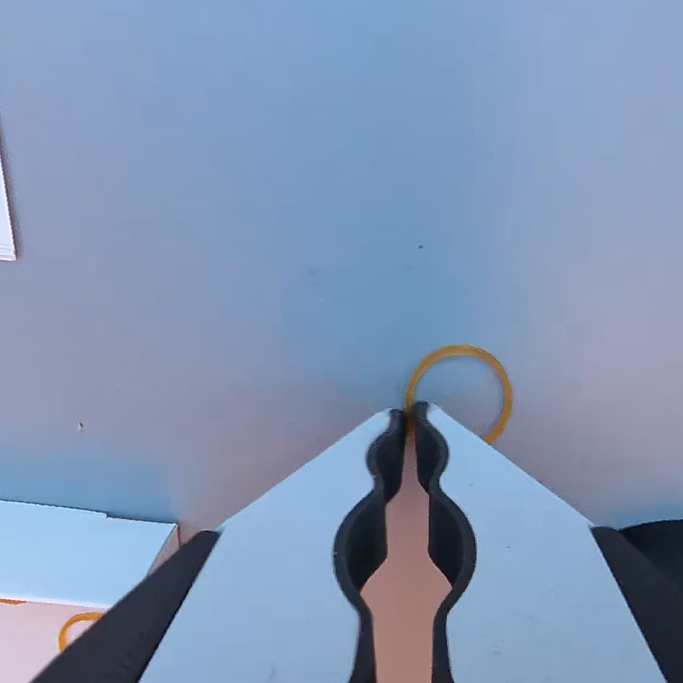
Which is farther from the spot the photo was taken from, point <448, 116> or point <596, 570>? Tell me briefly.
Point <448, 116> is further away.
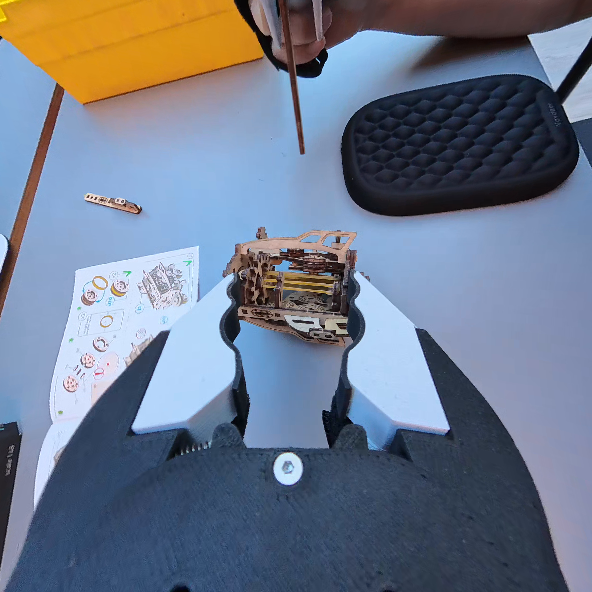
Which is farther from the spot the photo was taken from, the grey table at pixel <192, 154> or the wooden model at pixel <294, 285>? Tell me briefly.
The grey table is further away.
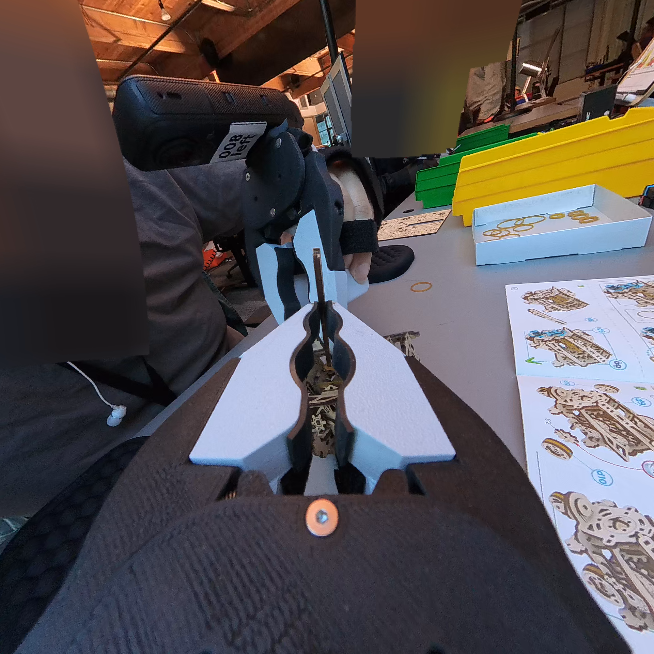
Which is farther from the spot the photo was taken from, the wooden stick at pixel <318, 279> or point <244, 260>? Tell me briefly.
Point <244, 260> is further away.
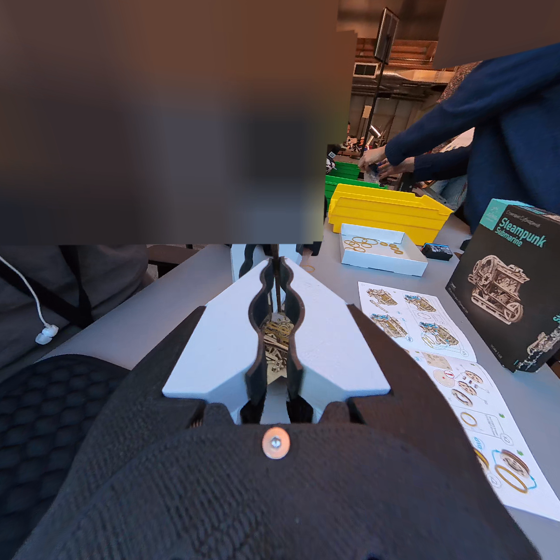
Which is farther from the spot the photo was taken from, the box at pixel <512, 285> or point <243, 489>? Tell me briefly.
The box at pixel <512, 285> is further away.
